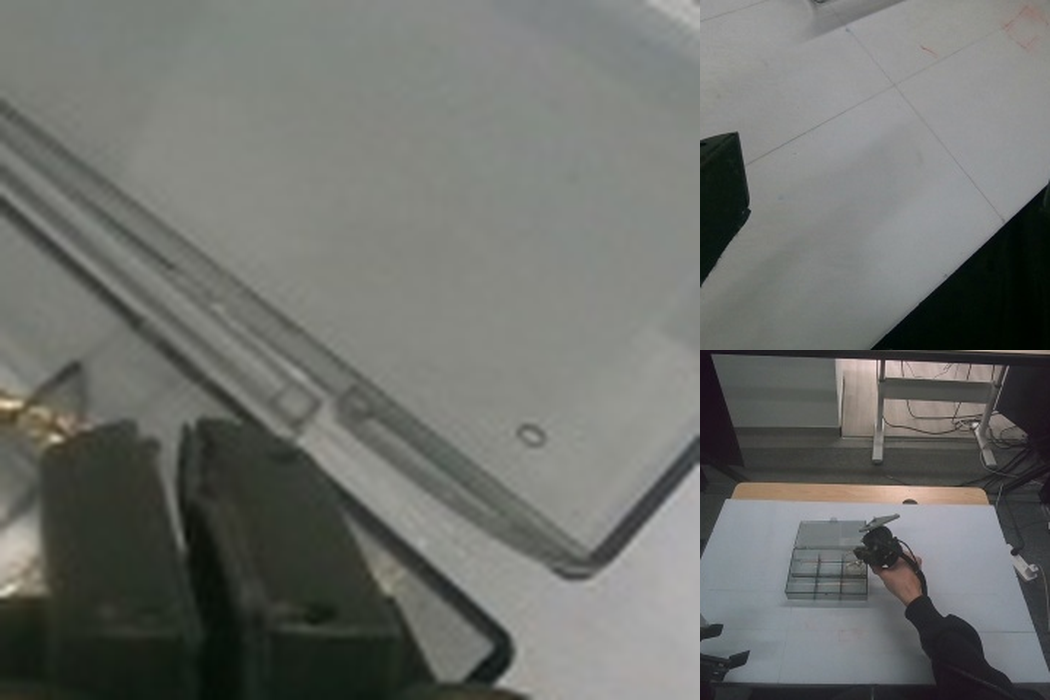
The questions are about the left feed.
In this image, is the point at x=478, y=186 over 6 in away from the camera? Yep
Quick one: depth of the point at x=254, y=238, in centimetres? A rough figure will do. Depth: 20 cm.
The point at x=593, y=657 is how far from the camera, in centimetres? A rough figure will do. 17 cm.
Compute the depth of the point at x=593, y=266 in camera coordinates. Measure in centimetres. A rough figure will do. That's 20 cm.
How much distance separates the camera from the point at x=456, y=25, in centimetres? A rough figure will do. Maybe 23 cm.
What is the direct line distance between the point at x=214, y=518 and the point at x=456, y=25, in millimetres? It comes to 154 mm.
